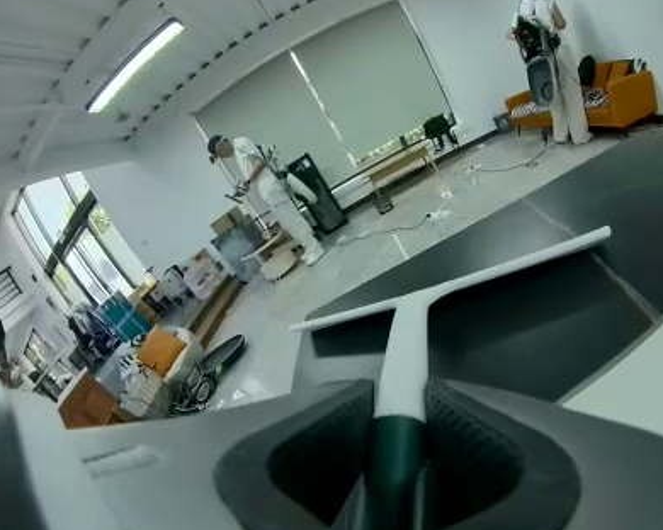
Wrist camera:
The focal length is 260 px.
### What is the depth value of the surface at (565, 109) (feet)?
5.3 feet

### What is the depth value of the surface at (497, 189) (feet)?
6.3 feet

### What is the depth value of the surface at (612, 84) (feet)?
3.4 feet

### What is the depth value of the surface at (254, 218) (feet)?
14.2 feet

### What is the depth value of the surface at (160, 325) (feet)?
13.9 feet

### What is the depth value of the surface at (364, 208) (feet)?
12.6 feet

### Give me the depth of the surface at (277, 111). Measure in feet.
12.2 feet

### Estimate the distance that separates the surface at (254, 218) and the surface at (497, 189). Measure in feet.
12.0 feet

